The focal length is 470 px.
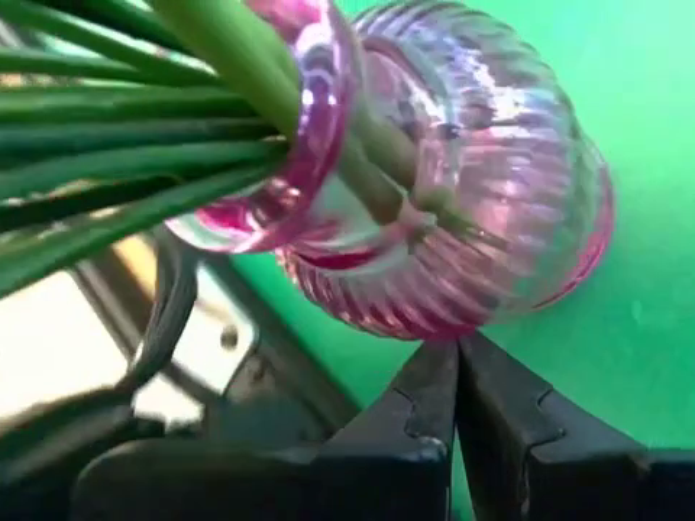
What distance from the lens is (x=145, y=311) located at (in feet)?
0.823

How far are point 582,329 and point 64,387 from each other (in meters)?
0.298

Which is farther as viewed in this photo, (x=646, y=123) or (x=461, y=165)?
(x=646, y=123)

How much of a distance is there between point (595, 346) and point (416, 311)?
97 mm

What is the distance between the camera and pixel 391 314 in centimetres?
9.4

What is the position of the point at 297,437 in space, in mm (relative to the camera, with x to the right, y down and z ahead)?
(-17, 63, 168)

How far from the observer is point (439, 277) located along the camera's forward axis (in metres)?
0.087

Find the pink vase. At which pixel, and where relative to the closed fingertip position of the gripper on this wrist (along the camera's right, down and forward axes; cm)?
[449,203], offset (-0.3, -3.0, -2.5)

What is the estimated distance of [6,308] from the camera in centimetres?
33.5

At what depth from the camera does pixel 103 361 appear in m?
0.278

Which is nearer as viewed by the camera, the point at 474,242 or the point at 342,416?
the point at 474,242

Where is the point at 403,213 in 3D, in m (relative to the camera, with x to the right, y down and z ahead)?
(0.010, -0.008, 0.084)

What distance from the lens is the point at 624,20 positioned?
0.148 metres

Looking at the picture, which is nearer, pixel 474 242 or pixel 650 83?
pixel 474 242

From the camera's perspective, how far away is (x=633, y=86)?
0.482 ft

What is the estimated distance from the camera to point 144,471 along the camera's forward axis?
3.7cm

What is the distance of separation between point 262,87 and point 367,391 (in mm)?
157

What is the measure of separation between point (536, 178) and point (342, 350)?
140 mm
